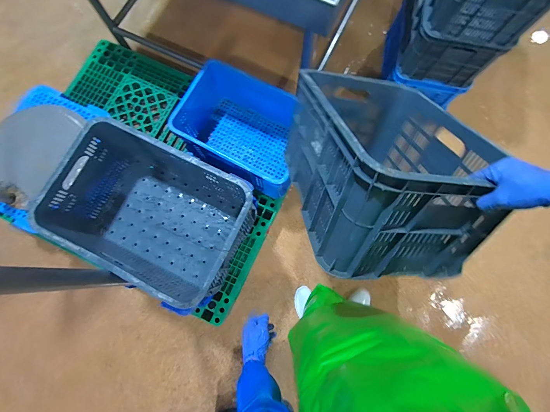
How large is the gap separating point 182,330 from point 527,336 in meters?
1.64

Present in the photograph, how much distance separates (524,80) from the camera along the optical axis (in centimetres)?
165.1

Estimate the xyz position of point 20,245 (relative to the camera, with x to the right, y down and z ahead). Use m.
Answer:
(-1.164, 0.180, 1.301)

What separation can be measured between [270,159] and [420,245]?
2.916 ft

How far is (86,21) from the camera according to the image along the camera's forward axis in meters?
1.62

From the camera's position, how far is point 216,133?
134.9 centimetres

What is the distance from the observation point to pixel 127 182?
102.6cm

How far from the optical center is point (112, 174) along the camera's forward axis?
100.1 cm

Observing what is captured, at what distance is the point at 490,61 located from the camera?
1.17 meters

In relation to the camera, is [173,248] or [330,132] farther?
[173,248]

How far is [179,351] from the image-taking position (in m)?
1.30

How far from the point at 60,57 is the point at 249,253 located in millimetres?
1577

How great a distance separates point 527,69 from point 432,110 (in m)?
1.49

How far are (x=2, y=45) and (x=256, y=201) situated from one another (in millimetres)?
1948

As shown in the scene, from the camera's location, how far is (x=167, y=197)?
1010 millimetres

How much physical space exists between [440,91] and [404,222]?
120.1 centimetres

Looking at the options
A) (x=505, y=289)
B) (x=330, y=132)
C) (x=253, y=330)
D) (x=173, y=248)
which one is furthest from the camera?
(x=505, y=289)

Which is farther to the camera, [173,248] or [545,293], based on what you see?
[545,293]

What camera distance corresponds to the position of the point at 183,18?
66.73 inches

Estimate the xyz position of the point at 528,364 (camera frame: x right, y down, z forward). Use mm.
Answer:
(1169, 729, 1311)

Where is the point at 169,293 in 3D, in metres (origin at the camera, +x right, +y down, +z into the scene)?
(-0.273, 0.227, 0.740)

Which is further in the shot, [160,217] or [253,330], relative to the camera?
[160,217]

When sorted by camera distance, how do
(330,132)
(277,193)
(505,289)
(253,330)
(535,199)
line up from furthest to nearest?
(505,289) > (277,193) > (253,330) > (330,132) > (535,199)
